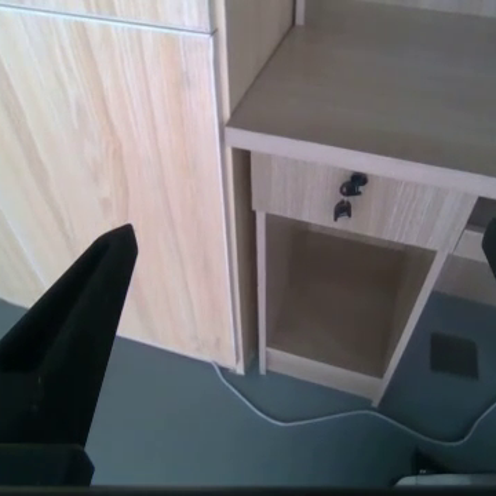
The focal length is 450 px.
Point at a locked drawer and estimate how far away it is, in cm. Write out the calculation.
Position in the image: (414, 214)
Edges: (253, 182), (465, 224)
Size in pixels = √((465 − 253)² + (224 − 182)²) = 216 px
Real size ≈ 28.7 cm
Distance from the camera = focal length × real size ÷ size in pixels = 450 × 28.7 ÷ 216 = 59.8 cm
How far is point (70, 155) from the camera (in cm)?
67.5
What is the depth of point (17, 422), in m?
0.076
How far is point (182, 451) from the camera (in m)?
1.004
